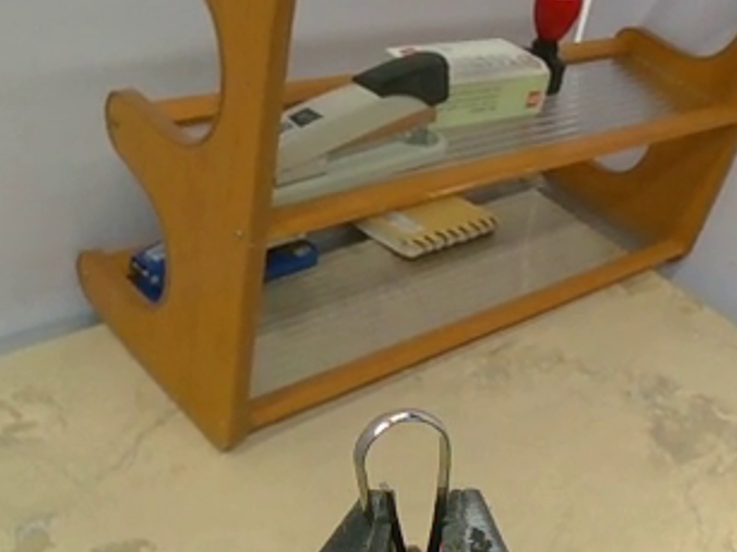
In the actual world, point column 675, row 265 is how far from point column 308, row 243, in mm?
346
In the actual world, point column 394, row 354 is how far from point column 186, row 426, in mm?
149
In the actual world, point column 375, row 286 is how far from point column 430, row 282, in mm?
47
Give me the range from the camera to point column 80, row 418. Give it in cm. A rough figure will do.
58
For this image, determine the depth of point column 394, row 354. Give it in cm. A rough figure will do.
65
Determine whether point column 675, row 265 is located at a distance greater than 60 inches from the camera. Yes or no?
no
